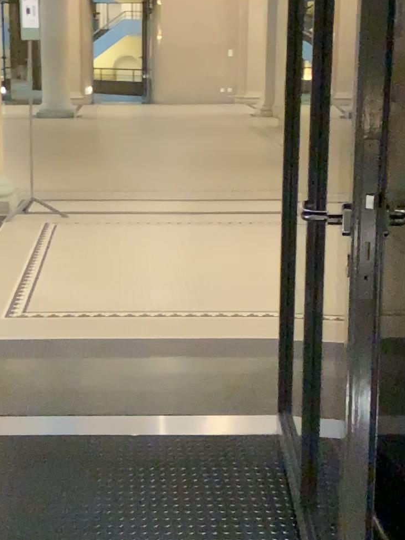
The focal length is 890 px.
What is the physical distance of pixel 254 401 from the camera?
3.56 m

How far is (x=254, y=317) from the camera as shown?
446 cm

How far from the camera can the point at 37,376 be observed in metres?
3.77

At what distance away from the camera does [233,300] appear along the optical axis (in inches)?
184

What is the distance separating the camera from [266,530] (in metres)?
2.71

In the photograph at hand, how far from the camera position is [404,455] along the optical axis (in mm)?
2822

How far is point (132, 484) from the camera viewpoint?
2.93 m

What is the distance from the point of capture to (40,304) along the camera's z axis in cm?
459

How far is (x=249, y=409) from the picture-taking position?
3489mm
